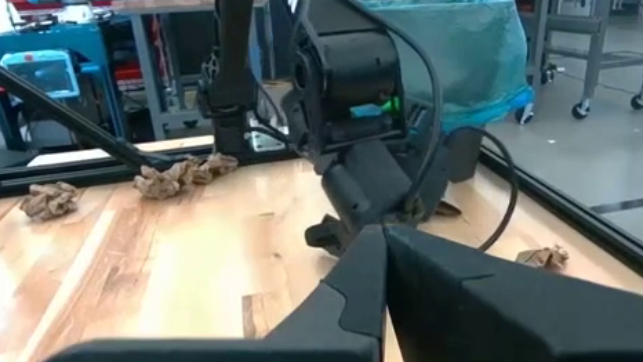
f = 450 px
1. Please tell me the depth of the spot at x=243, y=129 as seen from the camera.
about 704mm
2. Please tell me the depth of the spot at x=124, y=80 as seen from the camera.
about 2895mm
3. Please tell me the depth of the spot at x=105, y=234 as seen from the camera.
about 549mm
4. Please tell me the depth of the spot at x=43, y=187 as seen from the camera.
about 624mm
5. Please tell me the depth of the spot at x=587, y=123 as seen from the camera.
about 3006mm
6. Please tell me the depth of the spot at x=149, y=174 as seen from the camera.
about 637mm
